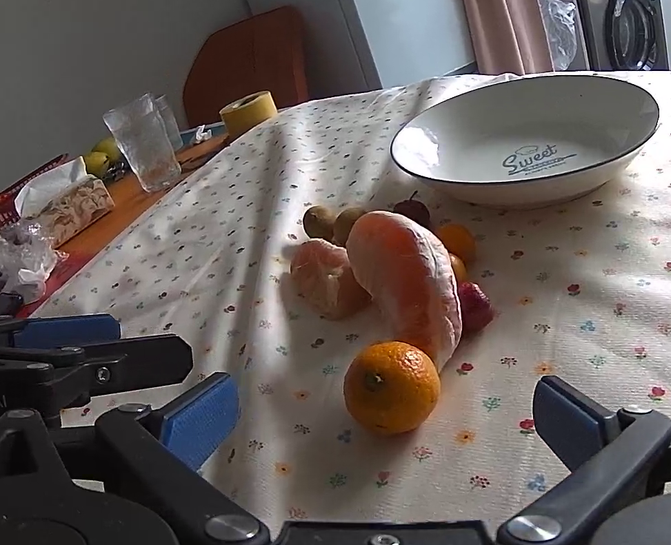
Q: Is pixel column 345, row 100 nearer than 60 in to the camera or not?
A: yes
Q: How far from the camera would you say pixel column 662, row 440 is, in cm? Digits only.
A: 7.2
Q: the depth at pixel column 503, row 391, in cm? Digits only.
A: 21.3
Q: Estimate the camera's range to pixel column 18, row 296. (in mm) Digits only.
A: 520
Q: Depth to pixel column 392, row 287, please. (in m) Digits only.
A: 0.247
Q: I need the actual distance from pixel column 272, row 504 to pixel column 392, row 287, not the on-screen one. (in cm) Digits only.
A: 11.5
